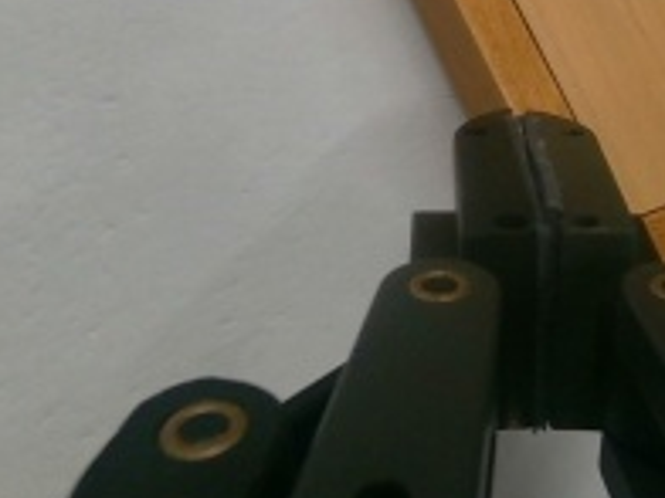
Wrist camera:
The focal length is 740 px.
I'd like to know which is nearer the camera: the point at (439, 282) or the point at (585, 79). The point at (439, 282).
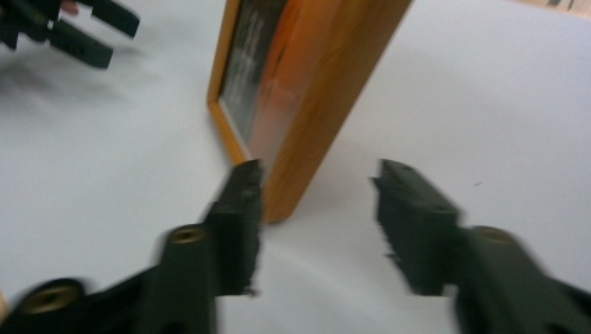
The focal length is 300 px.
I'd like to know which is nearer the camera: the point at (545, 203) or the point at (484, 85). The point at (545, 203).
